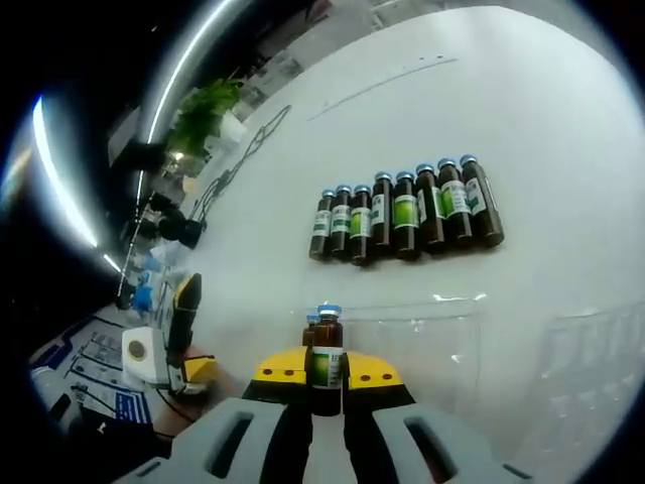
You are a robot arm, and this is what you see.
quick q: the blue cap at (x=330, y=310) under 300 mm from the cam?
A. Yes
B. No
=> A.
Which has more distance from the camera: the green potted plant at (x=202, y=113) or the point at (x=321, y=213)?
A. the point at (x=321, y=213)
B. the green potted plant at (x=202, y=113)
=> B.
Next, the distance between the blue cap at (x=330, y=310) and the green potted plant at (x=202, y=113).
A. 323 mm
B. 793 mm
C. 1241 mm
D. 506 mm
=> B.
What's the range from the camera to the point at (x=489, y=108)?
A. 132 mm
B. 249 mm
=> A.
From the camera's point of view, how much farther is the point at (x=177, y=308) than the point at (x=489, y=388)?
A. 66 mm
B. 102 mm
C. 28 mm
D. 43 mm
=> B.
Is the point at (x=432, y=131) farther from the camera than the point at (x=350, y=392)?
A. No
B. Yes
=> B.
Does the point at (x=179, y=308) fall at a range of less than 300 mm from the camera?
A. No
B. Yes
=> B.
How far would I have to move to get from the point at (x=321, y=213) to the point at (x=177, y=308) in a straight line?
A. 90 mm
B. 185 mm
=> B.
